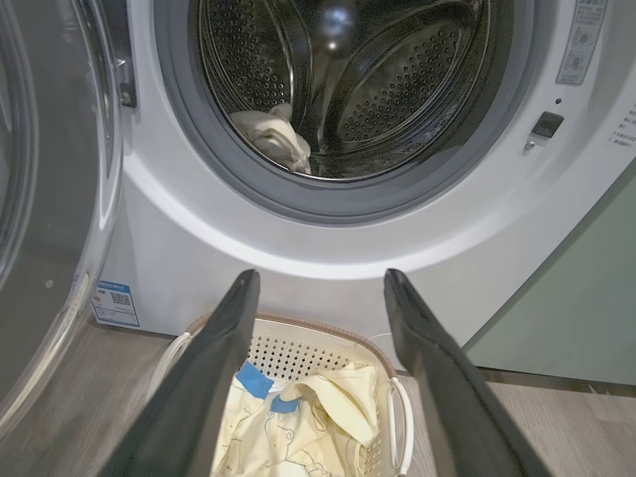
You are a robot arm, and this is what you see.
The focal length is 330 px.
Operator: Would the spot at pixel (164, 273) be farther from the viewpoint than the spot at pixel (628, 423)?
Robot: no
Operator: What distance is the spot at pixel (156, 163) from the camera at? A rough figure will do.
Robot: 347 mm
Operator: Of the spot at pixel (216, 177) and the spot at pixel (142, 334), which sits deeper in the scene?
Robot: the spot at pixel (142, 334)
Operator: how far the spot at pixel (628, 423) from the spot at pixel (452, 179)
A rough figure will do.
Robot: 747 mm
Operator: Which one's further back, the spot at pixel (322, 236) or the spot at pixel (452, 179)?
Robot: the spot at pixel (322, 236)
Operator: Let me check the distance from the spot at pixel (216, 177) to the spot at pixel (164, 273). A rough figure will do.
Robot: 169 mm
